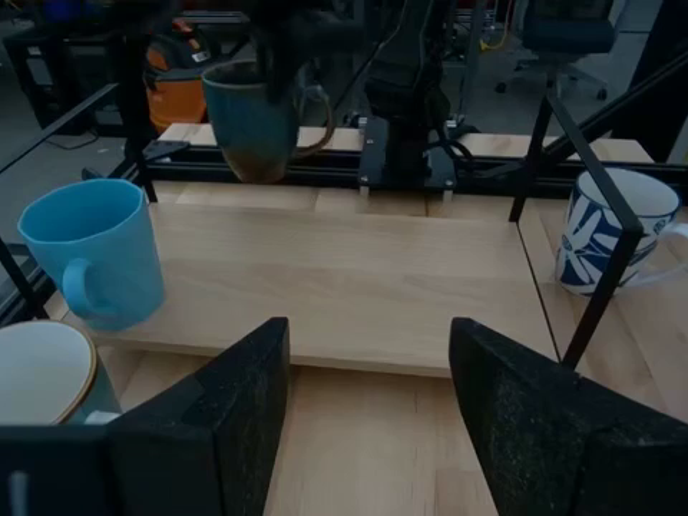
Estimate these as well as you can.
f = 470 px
Question: If a scanner swept across the photo starting from its right edge, which would it reach first, the teal mug seen at <254, 122> or the light blue mug seen at <101, 285>?
Answer: the teal mug

Question: If you tore the picture into two strips with a vertical tear separating the light blue mug seen at <101, 285> from the teal mug seen at <254, 122>, which strip would the light blue mug seen at <101, 285> be on, the right or left strip?
Answer: left

